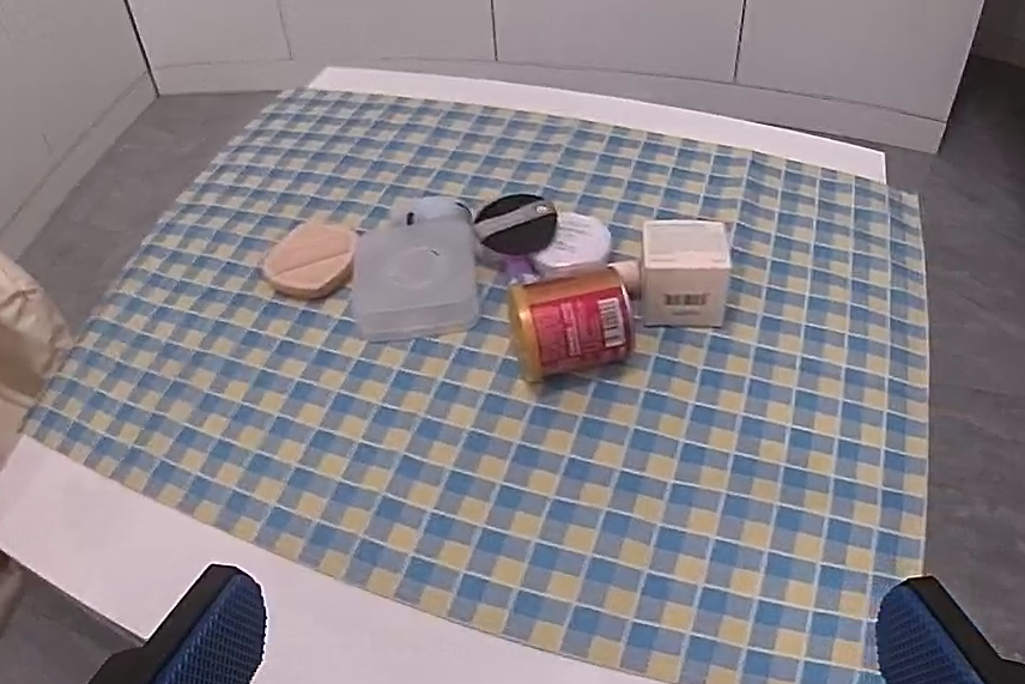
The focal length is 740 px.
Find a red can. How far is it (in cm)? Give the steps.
Position in the image: (572, 320)
Edges: (512, 335), (632, 311)
Apparent span = √((632 - 512)² + (335 - 311)²) = 122 px
Physical span ≈ 6.7 cm
Depth = focal length · physical span / apparent span = 740 · 6.7 / 122 = 40.6 cm
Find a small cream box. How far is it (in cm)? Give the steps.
Position in the image: (685, 255)
Edges: (684, 323), (687, 219)
Apparent span = √((687 - 684)² + (323 - 219)²) = 104 px
Physical span ≈ 6.3 cm
Depth = focal length · physical span / apparent span = 740 · 6.3 / 104 = 44.8 cm
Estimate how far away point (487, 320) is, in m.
0.47
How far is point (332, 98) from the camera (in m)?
0.64
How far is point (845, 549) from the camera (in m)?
0.36
